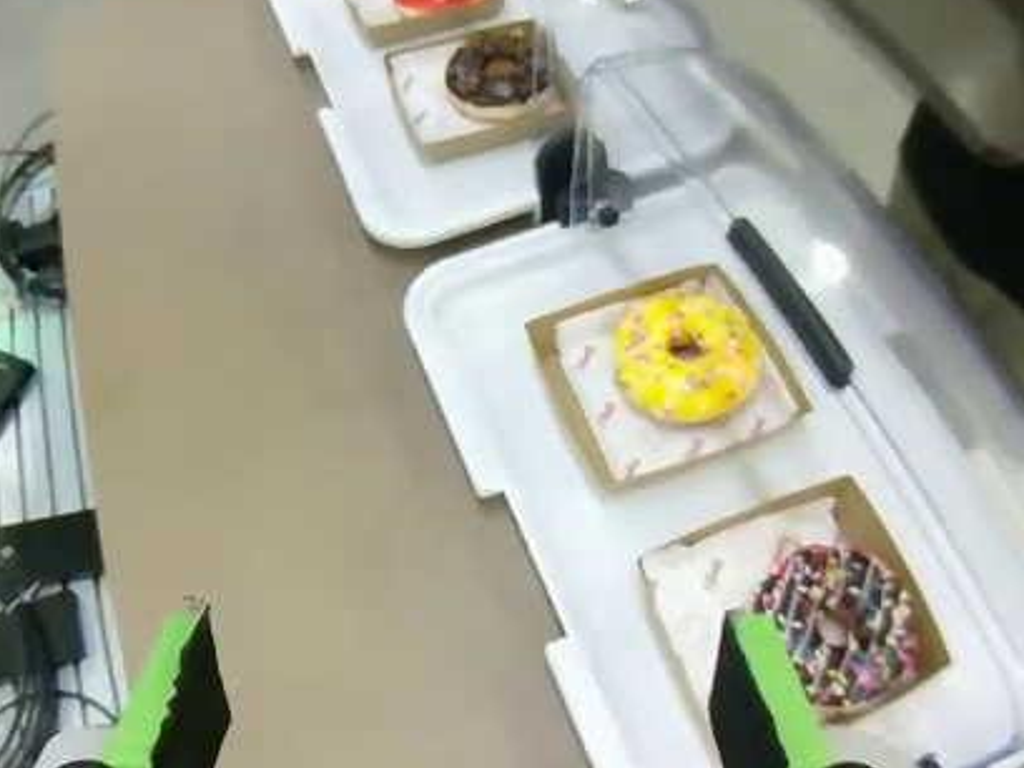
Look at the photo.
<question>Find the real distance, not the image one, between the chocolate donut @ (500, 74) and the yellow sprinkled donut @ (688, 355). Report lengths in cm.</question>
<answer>31.1 cm</answer>
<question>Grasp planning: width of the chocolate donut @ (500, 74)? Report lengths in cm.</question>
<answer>8.9 cm</answer>
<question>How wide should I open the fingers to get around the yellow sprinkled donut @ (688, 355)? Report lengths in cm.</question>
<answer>9.2 cm</answer>
